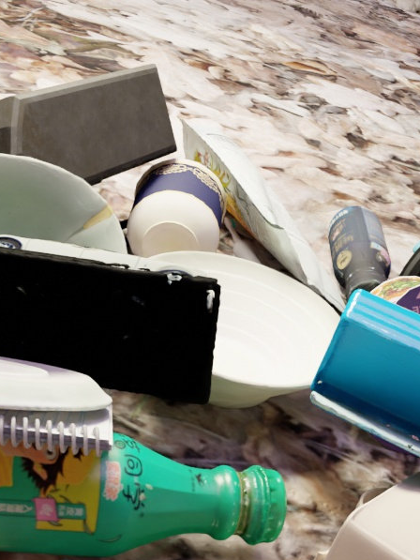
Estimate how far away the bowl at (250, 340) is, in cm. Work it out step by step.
Edge pixels: (149, 259), (310, 385)
Real size ~ 15.3 cm
Size in the image = sqrt((310 - 149)**2 + (385 - 259)**2) = 204 px
Focal length ~ 860 px
Distance from the camera = focal length * real size / size in the image = 860 * 15.3 / 204 = 64.5 cm
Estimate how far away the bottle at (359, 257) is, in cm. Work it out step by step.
Edge pixels: (346, 206), (369, 290)
Real size ~ 8.5 cm
Size in the image = sqrt((369 - 346)**2 + (290 - 206)**2) = 87 px
Distance from the camera = focal length * real size / size in the image = 860 * 8.5 / 87 = 84.0 cm
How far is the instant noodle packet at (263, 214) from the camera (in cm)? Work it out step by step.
Edge pixels: (185, 121), (338, 310)
Real size ~ 23.5 cm
Size in the image = sqrt((338 - 185)**2 + (310 - 121)**2) = 243 px
Distance from the camera = focal length * real size / size in the image = 860 * 23.5 / 243 = 83.2 cm
